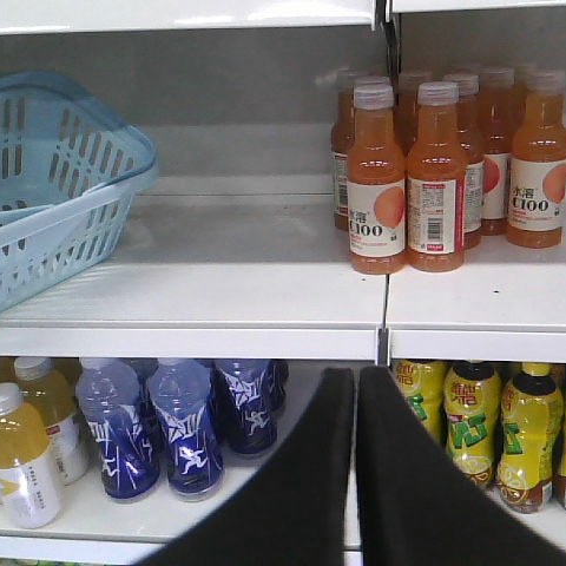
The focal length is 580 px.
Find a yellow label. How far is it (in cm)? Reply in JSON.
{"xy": [531, 419], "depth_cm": 64.5}
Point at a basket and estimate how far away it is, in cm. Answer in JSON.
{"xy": [65, 165], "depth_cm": 72.1}
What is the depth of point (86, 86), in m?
0.82
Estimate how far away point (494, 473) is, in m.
0.73
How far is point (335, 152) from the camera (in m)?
0.73
